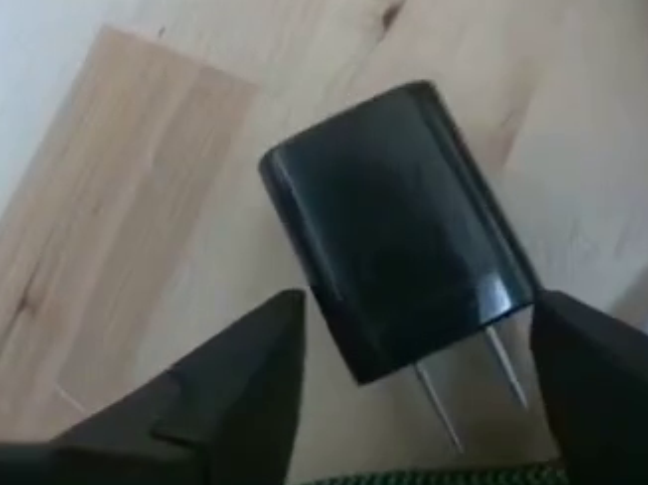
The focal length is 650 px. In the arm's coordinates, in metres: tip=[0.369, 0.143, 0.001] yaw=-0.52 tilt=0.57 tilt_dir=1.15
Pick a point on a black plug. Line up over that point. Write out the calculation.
Black plug: pixel (398, 229)
Where the gripper would land: (422, 315)
Error right in the image ≈ -0.004 m
Error up in the image ≈ 0.014 m
Image right, in the arm's axes = (cos(yaw), sin(yaw)) = (cos(-0.52), sin(-0.52)) = (0.868, -0.497)
Image up, in the arm's axes = (-sin(yaw), cos(yaw)) = (0.497, 0.868)
Move = error right × image right + error up × image up = -0.004 × (0.868, -0.497) + 0.014 × (0.497, 0.868) = (0.003, 0.014) m
New position = tip + move = (0.369, 0.143) + (0.003, 0.014) = (0.372, 0.157) m
Distance to move = √(0.003² + 0.014²) = 0.014 m
Lined up already (within 0.02 m)? 0.014 < 0.02, so yes
